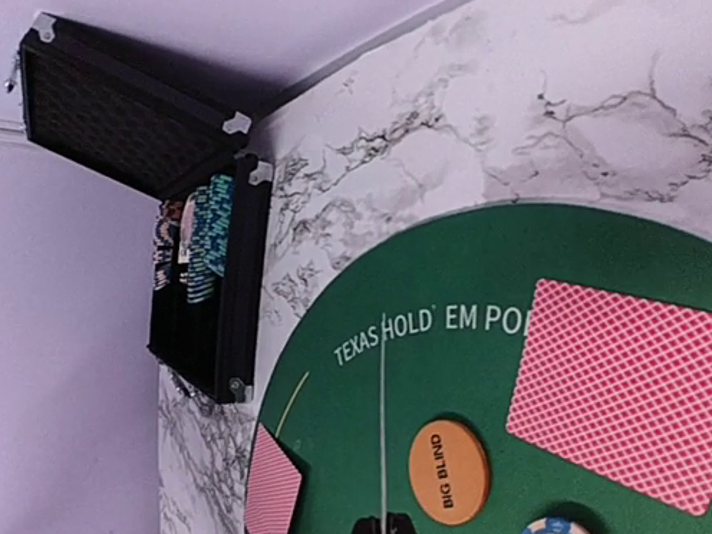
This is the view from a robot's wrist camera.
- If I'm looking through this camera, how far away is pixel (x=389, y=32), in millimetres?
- 301 mm
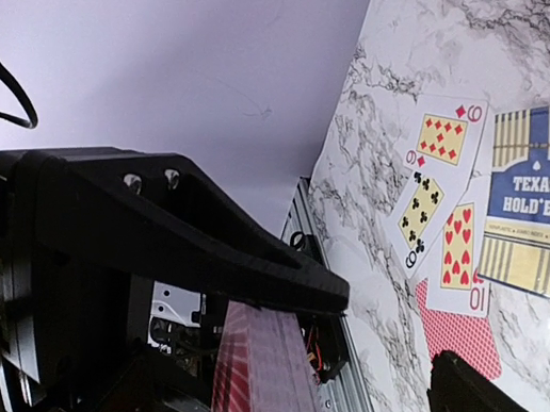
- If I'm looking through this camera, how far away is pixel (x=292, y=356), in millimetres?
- 67 mm
